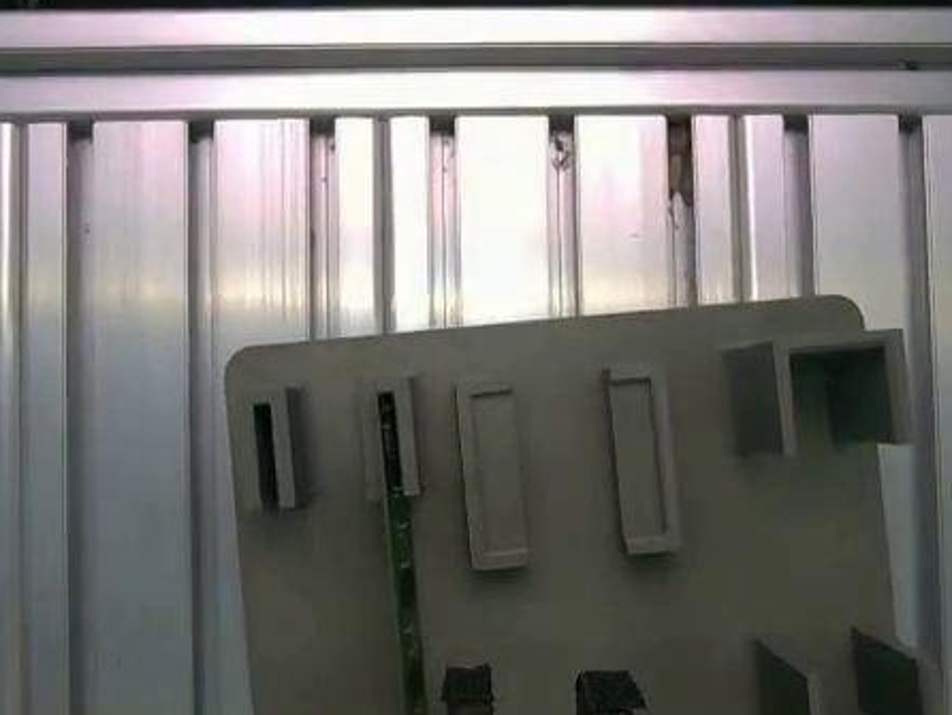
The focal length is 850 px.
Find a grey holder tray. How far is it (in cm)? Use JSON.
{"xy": [641, 489], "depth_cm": 26.1}
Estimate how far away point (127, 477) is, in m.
0.273
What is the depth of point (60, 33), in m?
0.275
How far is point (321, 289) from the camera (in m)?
0.281
